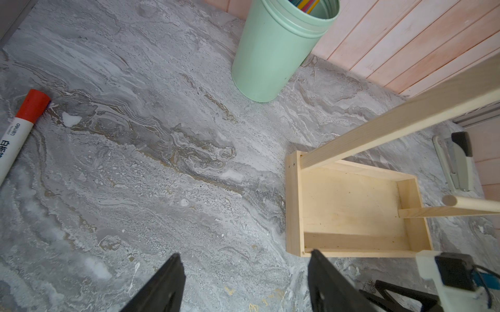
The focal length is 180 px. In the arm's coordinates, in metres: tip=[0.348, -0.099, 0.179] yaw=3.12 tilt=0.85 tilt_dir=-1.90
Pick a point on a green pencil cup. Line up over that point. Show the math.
Green pencil cup: pixel (282, 35)
Spot straight below the gripper: (206, 237)
Offset right in the image ≈ 0.057 m
Offset up in the image ≈ 0.216 m
Image right, in the arm's axes = (cos(yaw), sin(yaw)) = (cos(3.12), sin(3.12)) = (-1.000, 0.022)
Image up, in the arm's axes = (-sin(yaw), cos(yaw)) = (-0.022, -1.000)
Move = offset right × image right + offset up × image up = 0.057 × (-1.000, 0.022) + 0.216 × (-0.022, -1.000) = (-0.062, -0.215) m
Goal = tip + move = (0.348, -0.099) + (-0.062, -0.215) = (0.286, -0.314) m
Length of the move = √((-0.062)² + (-0.215)²) = 0.224 m
Already lined up (within 0.02 m)? 0.224 ≥ 0.02, so no
